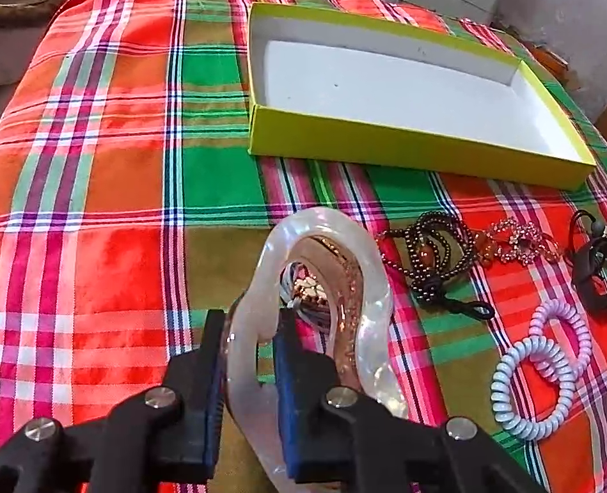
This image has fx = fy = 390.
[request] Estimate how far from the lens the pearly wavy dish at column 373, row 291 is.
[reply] Approximately 4.5 inches.
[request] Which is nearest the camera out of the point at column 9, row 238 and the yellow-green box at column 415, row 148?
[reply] It's the point at column 9, row 238.
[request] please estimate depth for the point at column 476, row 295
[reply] It's 8.0 inches away.
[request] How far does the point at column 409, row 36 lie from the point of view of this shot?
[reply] Looks like 12.1 inches.
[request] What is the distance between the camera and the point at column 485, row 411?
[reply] Around 6.6 inches.
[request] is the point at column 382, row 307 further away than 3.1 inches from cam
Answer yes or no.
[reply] yes
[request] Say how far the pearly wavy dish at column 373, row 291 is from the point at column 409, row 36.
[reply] roughly 11.3 inches
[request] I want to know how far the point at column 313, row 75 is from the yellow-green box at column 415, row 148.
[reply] It's about 4.1 inches.
